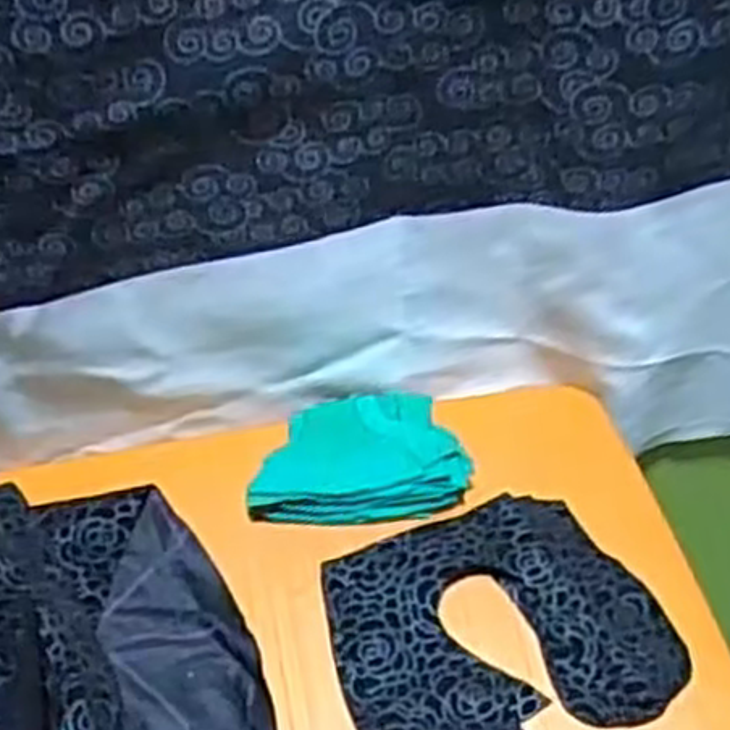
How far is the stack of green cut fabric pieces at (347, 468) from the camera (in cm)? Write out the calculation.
Edge pixels: (249, 484), (474, 471)
True size ≈ 12.4 cm
Apparent size = √((474 − 249)² + (484 − 471)²) = 225 px
Focal length ≈ 1160 px
Distance from the camera = focal length × true size / apparent size = 1160 × 12.4 / 225 = 63.9 cm
